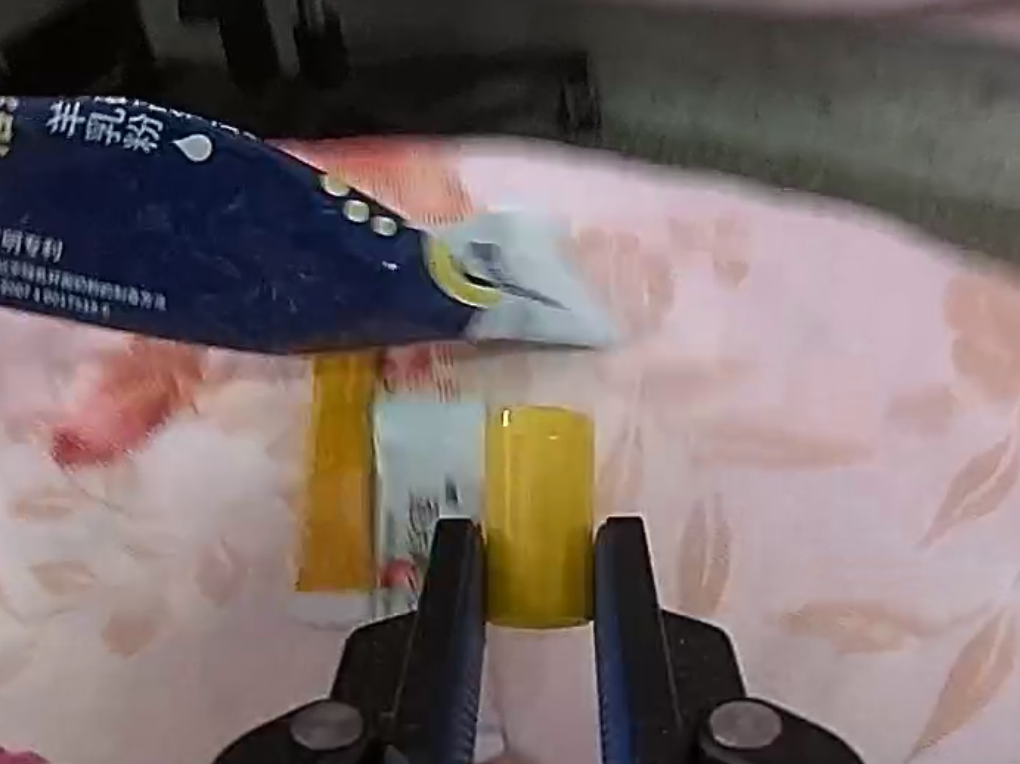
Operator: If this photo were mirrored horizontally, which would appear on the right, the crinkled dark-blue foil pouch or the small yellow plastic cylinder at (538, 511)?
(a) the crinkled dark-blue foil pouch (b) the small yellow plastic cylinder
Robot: a
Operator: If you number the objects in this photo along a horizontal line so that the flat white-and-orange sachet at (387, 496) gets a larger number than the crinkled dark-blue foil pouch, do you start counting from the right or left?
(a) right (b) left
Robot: b
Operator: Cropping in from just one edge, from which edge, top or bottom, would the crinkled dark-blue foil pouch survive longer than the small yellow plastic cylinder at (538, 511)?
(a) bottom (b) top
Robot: a
